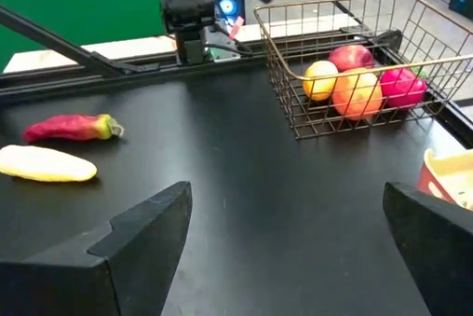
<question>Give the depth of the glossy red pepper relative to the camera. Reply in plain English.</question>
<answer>Roughly 41.6 cm.</answer>
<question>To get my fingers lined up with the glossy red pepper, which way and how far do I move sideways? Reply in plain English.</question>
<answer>Just about 28.5 cm left.</answer>
